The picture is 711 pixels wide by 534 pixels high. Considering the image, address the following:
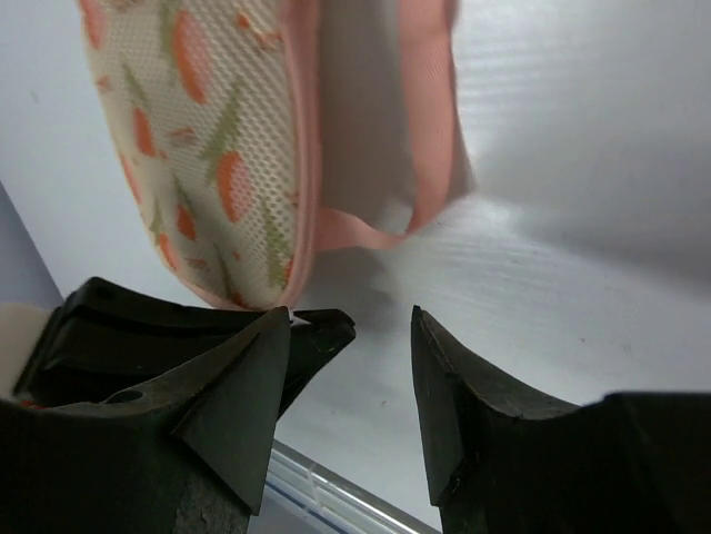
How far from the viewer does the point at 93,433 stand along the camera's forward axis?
1.79 inches

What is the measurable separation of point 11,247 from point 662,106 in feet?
2.395

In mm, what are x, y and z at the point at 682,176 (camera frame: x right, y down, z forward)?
(99, -27, 134)

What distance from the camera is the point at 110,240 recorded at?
1.389 feet

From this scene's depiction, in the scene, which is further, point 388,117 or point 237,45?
point 388,117

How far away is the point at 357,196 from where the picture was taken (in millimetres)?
214

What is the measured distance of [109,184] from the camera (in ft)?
1.208

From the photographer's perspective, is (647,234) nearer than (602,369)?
Yes

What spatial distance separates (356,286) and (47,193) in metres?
0.417

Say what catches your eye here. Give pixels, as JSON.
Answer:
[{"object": "pink fabric band", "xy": [436, 167]}]

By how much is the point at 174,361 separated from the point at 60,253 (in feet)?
1.538

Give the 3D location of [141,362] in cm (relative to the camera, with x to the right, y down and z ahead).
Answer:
(-9.0, 3.9, 17.5)

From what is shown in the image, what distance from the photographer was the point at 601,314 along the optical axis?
169 mm

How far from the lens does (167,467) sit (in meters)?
0.061

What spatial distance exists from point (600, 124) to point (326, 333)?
14.3 centimetres

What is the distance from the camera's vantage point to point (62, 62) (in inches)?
12.73

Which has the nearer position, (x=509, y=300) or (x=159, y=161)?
(x=509, y=300)

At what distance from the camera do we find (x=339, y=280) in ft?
0.823
